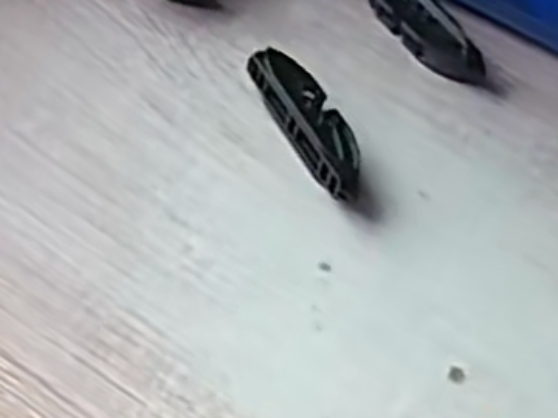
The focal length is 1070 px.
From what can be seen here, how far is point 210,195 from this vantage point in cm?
43.1

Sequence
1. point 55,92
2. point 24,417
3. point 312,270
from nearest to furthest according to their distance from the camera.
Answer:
point 24,417 → point 312,270 → point 55,92

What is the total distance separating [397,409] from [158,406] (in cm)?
8.5

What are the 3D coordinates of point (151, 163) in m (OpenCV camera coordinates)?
(-0.052, -0.018, 0.439)

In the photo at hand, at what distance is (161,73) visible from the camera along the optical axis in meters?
0.466

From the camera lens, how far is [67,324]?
0.395m

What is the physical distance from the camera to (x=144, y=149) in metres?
0.443

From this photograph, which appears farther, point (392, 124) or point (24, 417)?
point (392, 124)

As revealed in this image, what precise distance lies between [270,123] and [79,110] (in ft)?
0.259

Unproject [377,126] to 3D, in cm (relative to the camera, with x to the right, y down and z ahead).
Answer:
(4.1, -3.5, 45.1)

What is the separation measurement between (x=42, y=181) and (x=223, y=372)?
0.110 meters

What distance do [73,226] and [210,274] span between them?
0.057m

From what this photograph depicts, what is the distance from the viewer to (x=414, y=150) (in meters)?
0.445

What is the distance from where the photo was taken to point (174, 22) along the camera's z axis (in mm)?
489

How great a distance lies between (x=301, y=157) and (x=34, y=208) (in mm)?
107

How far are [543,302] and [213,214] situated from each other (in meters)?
0.133

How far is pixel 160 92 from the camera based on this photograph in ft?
1.509

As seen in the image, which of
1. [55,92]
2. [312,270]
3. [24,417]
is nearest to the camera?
[24,417]

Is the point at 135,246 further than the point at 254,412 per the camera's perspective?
Yes

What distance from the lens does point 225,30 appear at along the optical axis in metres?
0.488

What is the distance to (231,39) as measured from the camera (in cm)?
48.5

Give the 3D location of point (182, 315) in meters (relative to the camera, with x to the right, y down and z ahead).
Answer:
(-0.036, 0.039, 0.400)

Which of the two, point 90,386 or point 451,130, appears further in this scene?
point 451,130
